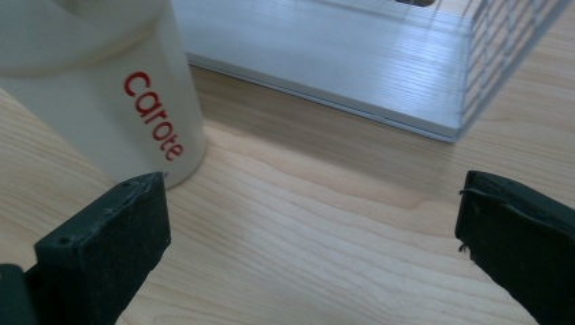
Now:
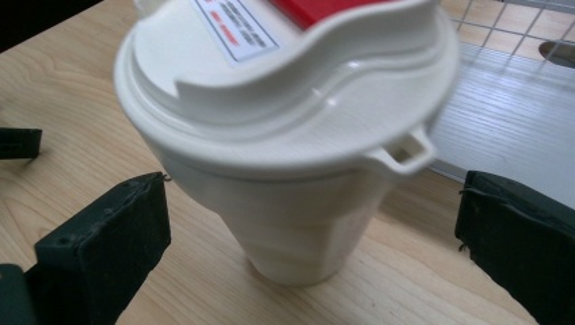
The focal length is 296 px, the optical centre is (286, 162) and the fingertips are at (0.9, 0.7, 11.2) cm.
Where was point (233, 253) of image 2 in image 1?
[100, 176]
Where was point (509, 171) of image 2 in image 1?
[341, 84]
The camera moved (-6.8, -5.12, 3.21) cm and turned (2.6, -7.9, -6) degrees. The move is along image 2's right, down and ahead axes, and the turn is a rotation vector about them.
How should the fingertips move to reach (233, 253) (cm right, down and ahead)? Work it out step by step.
Same point in image 1: (100, 176)
Lens distortion: small
Corrected for the turn = (100, 176) rotated by (-2.6, 7.9, 6) degrees = (151, 172)
Disparity in x = 151 - 233 = -82 px
Pixels from centre = 151 - 286 = -135 px
Depth = (focal length · move right - pixels from centre · move ahead) / disparity = (296 · (-6.8) - (-135) · 3.21) / (-82) = (-2012.8 - (-433.35)) / (-82) = -1579.45 / (-82) = 19.3 cm
Right of the camera = (x - centre x) · depth / focal length = (233 - 286) · 19.3 / 296 = -3.5 cm
Down from the camera = (y - centre y) · depth / focal length = (253 - 162) · 19.3 / 296 = 5.9 cm
From the fingertips = (right, down, depth) - fingertips = (-3.5, 5.9, 19.3) - (0.9, 0.7, 11.2) = (-4.4, 5.2, 8.1) cm
Would closing now pinch that exact spot? no
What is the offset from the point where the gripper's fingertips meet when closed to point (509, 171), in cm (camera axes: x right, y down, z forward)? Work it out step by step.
Same point in image 1: (341, 84)
Lens distortion: small
Corrected for the turn = (341, 84) rotated by (-2.6, 7.9, 6) degrees = (391, 104)
Disparity in x = 391 - 509 = -118 px
Pixels from centre = 391 - 286 = 105 px
Depth = (focal length · move right - pixels from centre · move ahead) / disparity = (296 · (-6.8) - 105 · 3.21) / (-118) = (-2012.8 - 337.05) / (-118) = -2349.85 / (-118) = 19.9 cm
Right of the camera = (x - centre x) · depth / focal length = (509 - 286) · 19.9 / 296 = 15.0 cm
Down from the camera = (y - centre y) · depth / focal length = (171 - 162) · 19.9 / 296 = 0.6 cm
From the fingertips = (right, down, depth) - fingertips = (15.0, 0.6, 19.9) - (0.9, 0.7, 11.2) = (14.1, -0.1, 8.7) cm
Would closing now pinch that exact spot? no
